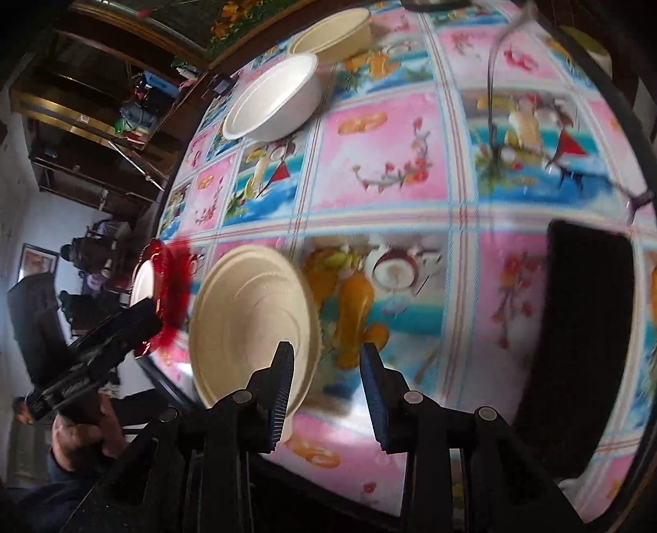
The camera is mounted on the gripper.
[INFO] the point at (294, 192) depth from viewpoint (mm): 243
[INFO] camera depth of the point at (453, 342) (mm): 140
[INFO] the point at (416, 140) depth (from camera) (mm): 178
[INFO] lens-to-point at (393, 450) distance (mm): 67
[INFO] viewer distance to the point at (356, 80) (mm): 231
